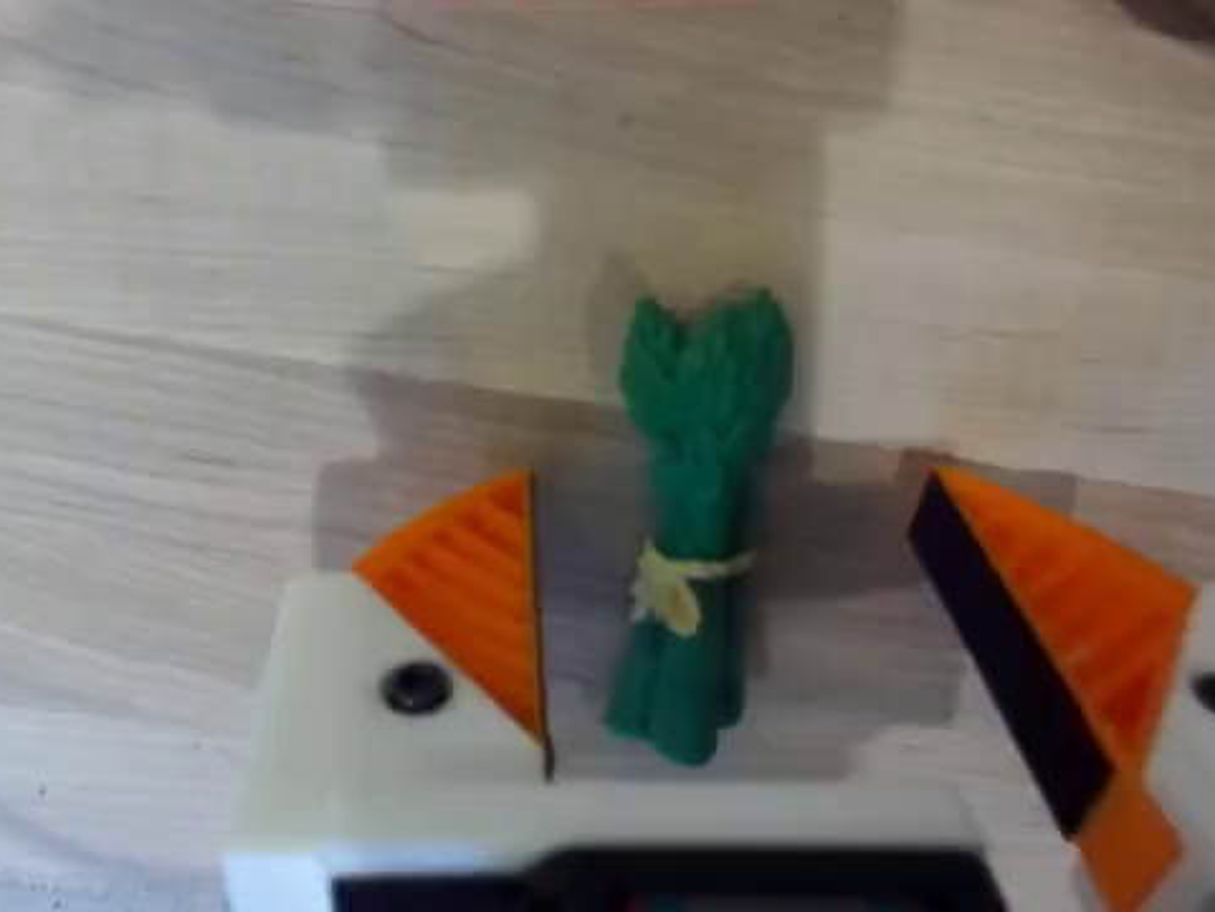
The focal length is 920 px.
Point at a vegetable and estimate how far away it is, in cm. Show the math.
Position in the image: (699, 518)
Opposite edges: (689, 766), (709, 305)
Apparent size = √((709 − 689)² + (766 − 305)²) = 461 px
Real size ≈ 9.7 cm
Depth = focal length × real size / apparent size = 920 × 9.7 / 461 = 19.4 cm
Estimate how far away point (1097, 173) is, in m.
0.187
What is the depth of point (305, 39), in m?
0.177
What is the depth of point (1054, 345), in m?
0.197
